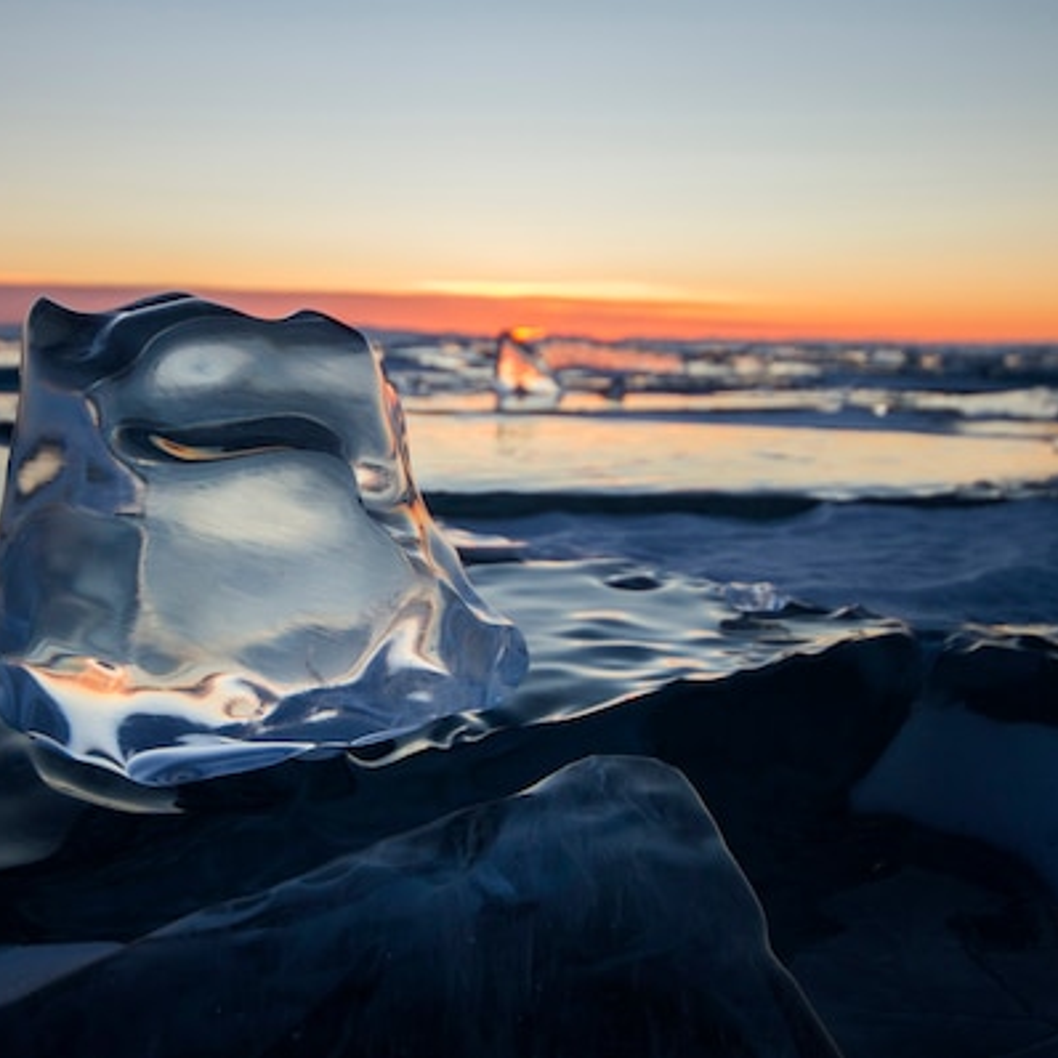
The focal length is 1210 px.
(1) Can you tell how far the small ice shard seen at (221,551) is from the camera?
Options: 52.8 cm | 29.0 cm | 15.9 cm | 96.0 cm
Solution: 52.8 cm
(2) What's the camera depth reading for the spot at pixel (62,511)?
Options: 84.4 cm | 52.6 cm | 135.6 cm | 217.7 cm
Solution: 52.6 cm
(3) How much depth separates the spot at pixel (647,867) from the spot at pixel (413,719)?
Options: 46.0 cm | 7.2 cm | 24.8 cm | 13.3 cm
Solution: 13.3 cm
